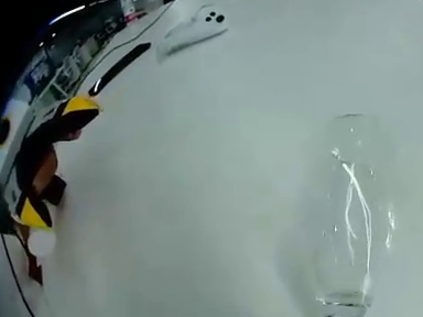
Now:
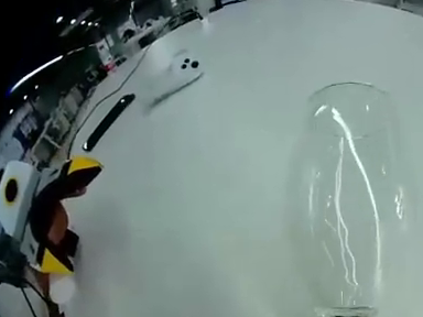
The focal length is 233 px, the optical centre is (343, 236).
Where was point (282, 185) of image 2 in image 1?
[299, 152]
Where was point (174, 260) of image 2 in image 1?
[163, 219]
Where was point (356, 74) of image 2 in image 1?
[390, 55]
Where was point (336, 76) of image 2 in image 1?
[369, 54]
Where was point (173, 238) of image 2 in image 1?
[166, 195]
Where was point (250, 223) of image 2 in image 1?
[256, 189]
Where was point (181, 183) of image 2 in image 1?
[184, 136]
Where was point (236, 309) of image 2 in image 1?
[226, 286]
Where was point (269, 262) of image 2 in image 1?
[272, 236]
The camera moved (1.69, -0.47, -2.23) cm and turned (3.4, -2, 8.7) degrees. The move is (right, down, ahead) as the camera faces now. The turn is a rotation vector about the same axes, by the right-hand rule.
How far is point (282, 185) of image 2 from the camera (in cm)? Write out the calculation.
Same point in image 1: (299, 152)
Lens distortion: too large to triangulate
Depth ≈ 20.3 cm
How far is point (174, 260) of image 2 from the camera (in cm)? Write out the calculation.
Same point in image 1: (163, 219)
Lens distortion: too large to triangulate
Depth ≈ 17.1 cm
